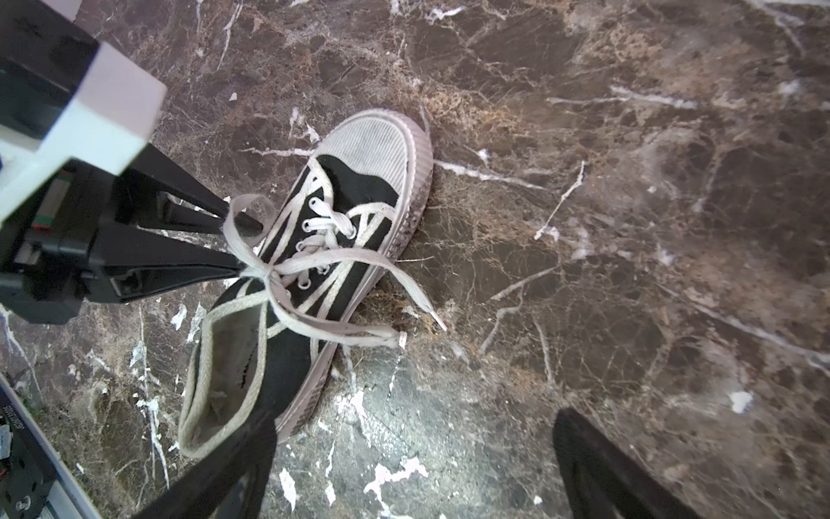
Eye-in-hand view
finger alignment to the sneaker at <338, 233> - left by 4.7 cm and up by 1.7 cm
the sneaker at <338, 233> observed depth - 19.1 cm
